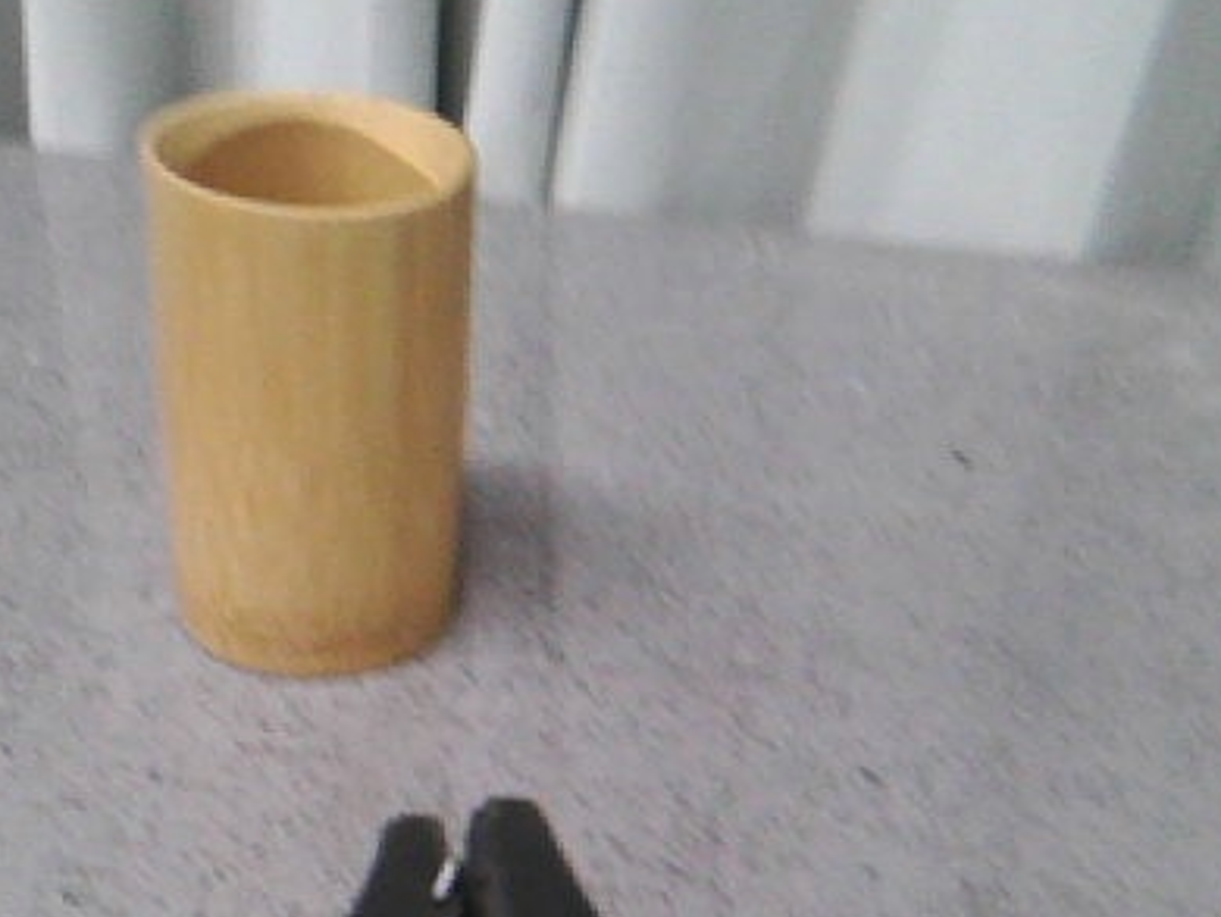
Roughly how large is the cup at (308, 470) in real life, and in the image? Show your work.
Real size ≈ 14.8 cm
Endpoints: (308, 95), (308, 674)
Apparent size = 674 − 95 = 579 px
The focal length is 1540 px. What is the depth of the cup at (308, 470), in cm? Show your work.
Distance = focal length × real size / apparent size = 1540 × 14.8 / 579 = 39.4 cm
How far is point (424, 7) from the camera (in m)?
0.662
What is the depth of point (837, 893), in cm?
34.9
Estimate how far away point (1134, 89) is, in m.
0.623
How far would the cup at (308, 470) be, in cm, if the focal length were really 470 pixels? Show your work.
Distance = focal length × real size / apparent size = 470 × 14.8 / 579 = 12.0 cm
